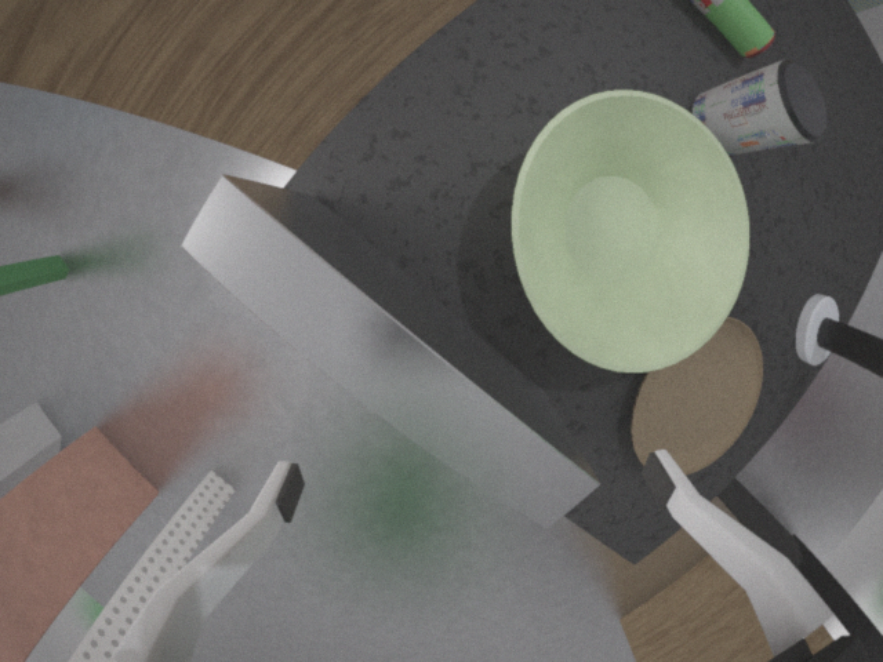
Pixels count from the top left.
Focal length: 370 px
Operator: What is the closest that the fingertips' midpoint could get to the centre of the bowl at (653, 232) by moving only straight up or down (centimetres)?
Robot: 15.7 cm
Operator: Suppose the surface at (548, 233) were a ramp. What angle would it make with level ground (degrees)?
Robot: 49°
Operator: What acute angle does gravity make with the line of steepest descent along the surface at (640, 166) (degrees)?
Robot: 41°
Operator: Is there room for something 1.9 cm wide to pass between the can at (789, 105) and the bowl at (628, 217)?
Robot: Yes
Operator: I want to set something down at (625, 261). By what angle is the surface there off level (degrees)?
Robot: 0°
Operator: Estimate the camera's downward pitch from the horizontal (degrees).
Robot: 75°
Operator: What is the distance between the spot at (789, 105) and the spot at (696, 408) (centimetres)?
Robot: 30.5 cm
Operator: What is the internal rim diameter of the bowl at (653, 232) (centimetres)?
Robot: 19.8 cm
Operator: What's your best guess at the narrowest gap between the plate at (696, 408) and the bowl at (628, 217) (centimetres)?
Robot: 3.5 cm
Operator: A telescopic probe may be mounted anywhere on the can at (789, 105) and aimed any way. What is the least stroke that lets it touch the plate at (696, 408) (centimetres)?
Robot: 15.6 cm
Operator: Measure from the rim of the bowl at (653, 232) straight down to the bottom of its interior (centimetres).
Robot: 6.1 cm
